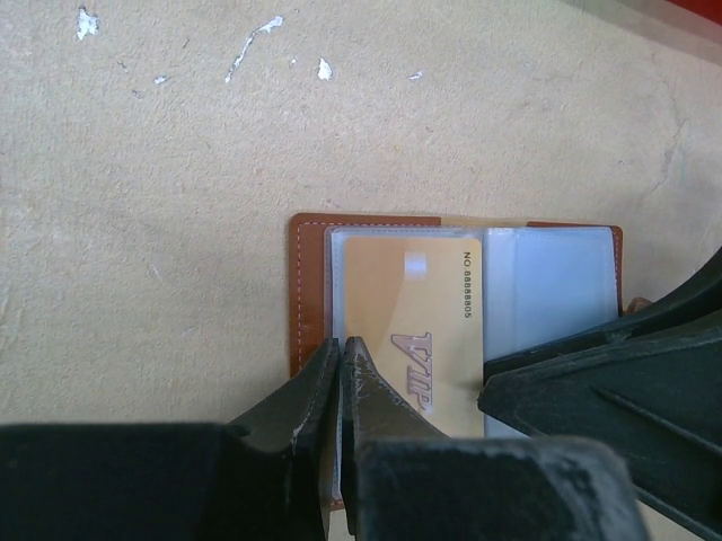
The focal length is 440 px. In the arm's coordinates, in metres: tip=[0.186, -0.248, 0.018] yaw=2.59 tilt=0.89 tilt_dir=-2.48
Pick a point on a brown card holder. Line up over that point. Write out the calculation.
Brown card holder: pixel (307, 228)
Going straight down, the gripper lands at: (332, 343)
Gap right in the image ≈ -0.011 m
Gap up in the image ≈ 0.040 m
Image right, in the arm's axes = (cos(yaw), sin(yaw)) = (cos(2.59), sin(2.59)) = (-0.852, 0.524)
Image up, in the arm's axes = (-sin(yaw), cos(yaw)) = (-0.524, -0.852)
Move = gap right × image right + gap up × image up = -0.011 × (-0.852, 0.524) + 0.040 × (-0.524, -0.852) = (-0.012, -0.040) m
New position = tip + move = (0.186, -0.248) + (-0.012, -0.040) = (0.174, -0.288) m
Length of the move = √((-0.012)² + (-0.040)²) = 0.042 m
Lined up already (within 0.02 m)? 0.042 ≥ 0.02, so no
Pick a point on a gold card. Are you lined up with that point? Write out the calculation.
Gold card: pixel (412, 287)
Going straight down, the gripper lands at: (332, 343)
Gap right in the image ≈ 0.027 m
Gap up in the image ≈ 0.020 m
Image right, in the arm's axes = (cos(yaw), sin(yaw)) = (cos(2.59), sin(2.59)) = (-0.852, 0.524)
Image up, in the arm's axes = (-sin(yaw), cos(yaw)) = (-0.524, -0.852)
Move = gap right × image right + gap up × image up = 0.027 × (-0.852, 0.524) + 0.020 × (-0.524, -0.852) = (-0.033, -0.003) m
New position = tip + move = (0.186, -0.248) + (-0.033, -0.003) = (0.153, -0.251) m
Length of the move = √((-0.033)² + (-0.003)²) = 0.033 m
Lined up (within 0.02 m)? 0.033 ≥ 0.02, so no
